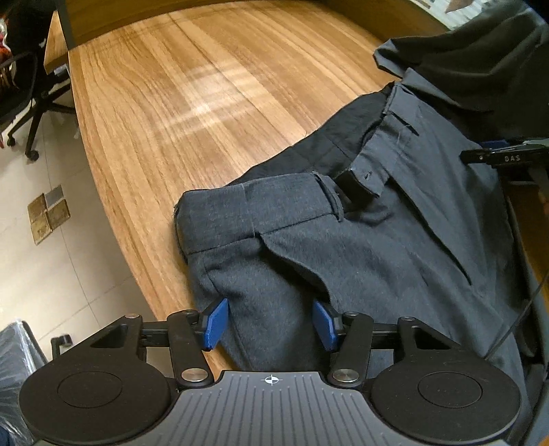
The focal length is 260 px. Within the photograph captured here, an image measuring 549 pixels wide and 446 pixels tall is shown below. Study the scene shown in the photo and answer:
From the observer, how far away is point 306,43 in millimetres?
323

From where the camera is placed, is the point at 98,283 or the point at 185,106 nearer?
the point at 185,106

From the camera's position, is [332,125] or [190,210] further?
[332,125]

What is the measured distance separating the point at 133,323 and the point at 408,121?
1.054 feet

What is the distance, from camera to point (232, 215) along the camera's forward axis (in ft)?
0.564

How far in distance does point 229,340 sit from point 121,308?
2.718 ft

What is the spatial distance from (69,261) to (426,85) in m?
1.192

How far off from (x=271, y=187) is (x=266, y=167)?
46 mm

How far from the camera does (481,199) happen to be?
0.868ft

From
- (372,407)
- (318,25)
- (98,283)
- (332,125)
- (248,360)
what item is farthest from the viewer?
(98,283)

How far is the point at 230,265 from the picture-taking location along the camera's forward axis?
0.535 ft

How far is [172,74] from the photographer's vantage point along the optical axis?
0.798ft

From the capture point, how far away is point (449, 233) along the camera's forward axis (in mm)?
236

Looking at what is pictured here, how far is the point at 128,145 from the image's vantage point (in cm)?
20.4

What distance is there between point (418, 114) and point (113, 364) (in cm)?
39.2

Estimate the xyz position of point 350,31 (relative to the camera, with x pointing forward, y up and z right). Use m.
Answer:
(0.387, 0.422, 0.164)

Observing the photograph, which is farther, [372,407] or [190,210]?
[190,210]

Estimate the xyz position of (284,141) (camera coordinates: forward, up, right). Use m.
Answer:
(0.238, 0.091, 0.012)

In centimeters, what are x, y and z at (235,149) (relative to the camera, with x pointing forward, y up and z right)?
(22.4, 7.8, -3.3)

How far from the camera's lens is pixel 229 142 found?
0.738 feet

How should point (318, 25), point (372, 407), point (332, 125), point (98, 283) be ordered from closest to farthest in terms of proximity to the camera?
point (372, 407), point (332, 125), point (318, 25), point (98, 283)

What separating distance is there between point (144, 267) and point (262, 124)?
0.173 m

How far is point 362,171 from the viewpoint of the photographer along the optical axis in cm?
20.0
